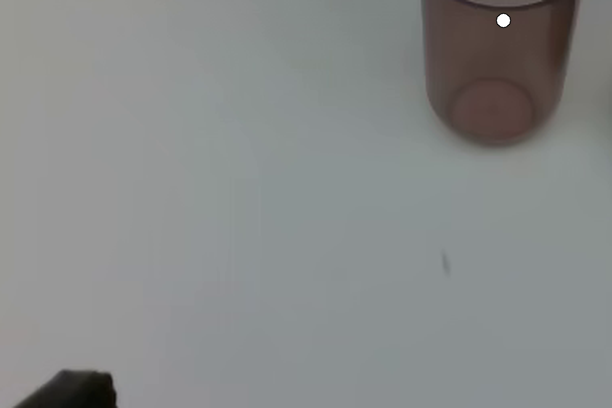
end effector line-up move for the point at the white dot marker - right by 41 mm, up by 1 mm
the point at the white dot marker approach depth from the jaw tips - 221 mm
